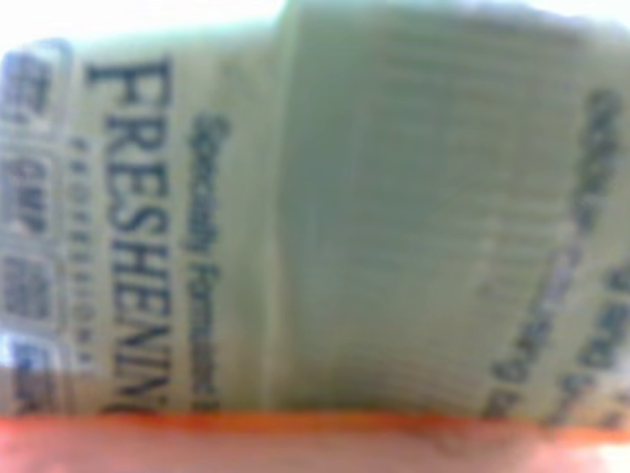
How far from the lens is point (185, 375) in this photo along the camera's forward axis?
0.218ft

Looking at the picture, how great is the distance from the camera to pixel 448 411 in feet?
0.227

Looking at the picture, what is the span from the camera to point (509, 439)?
0.067 m

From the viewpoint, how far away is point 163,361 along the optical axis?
2.60 inches

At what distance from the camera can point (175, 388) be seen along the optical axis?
67 millimetres

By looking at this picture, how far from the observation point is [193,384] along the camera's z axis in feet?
0.220
